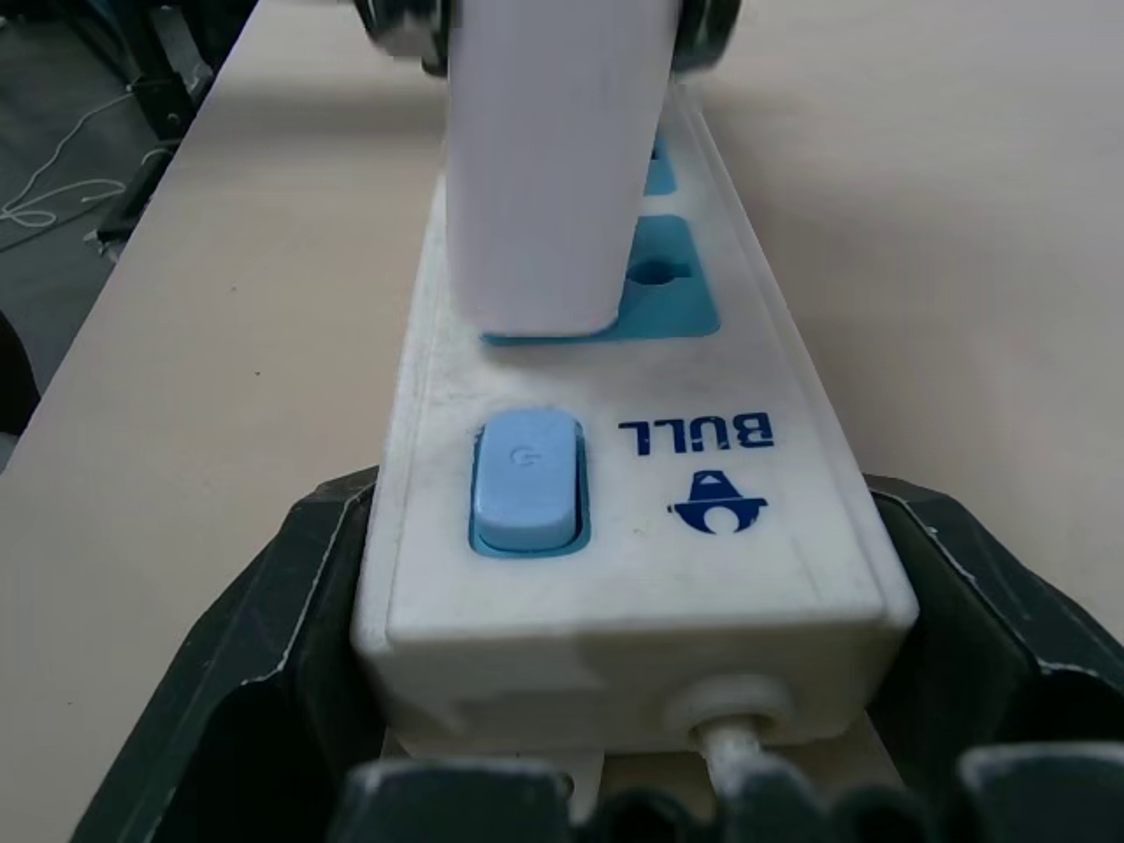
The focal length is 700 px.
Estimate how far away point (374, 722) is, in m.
0.070
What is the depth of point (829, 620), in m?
0.064
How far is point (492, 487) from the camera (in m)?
0.072
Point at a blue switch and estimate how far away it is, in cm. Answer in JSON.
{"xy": [524, 496], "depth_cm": 7.1}
